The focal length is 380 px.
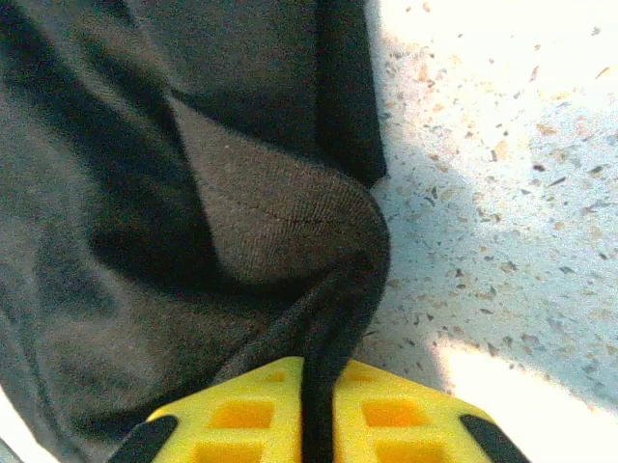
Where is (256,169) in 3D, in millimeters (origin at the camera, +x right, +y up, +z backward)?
(-13, 15, -89)

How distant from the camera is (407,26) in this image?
0.096 meters

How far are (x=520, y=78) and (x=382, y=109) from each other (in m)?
0.034

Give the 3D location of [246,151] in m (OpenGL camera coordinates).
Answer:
(-0.015, 0.019, -0.088)

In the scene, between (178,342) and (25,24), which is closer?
(178,342)

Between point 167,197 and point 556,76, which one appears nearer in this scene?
point 556,76

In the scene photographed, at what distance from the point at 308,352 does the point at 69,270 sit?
0.276 ft

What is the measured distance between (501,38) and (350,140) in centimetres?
4.2

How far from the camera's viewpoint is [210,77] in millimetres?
90

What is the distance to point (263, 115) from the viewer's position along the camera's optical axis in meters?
0.094

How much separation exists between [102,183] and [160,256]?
0.027 meters

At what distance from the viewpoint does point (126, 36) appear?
4.38 inches

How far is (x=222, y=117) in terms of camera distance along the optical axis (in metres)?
0.093

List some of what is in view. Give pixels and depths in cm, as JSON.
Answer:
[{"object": "t-shirt", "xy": [145, 193], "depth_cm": 11.2}]

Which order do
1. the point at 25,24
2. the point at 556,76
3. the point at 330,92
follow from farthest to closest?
the point at 25,24
the point at 330,92
the point at 556,76

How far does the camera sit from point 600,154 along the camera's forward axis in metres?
0.078

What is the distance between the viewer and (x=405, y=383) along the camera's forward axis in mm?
75

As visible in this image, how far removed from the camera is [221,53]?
0.294 ft
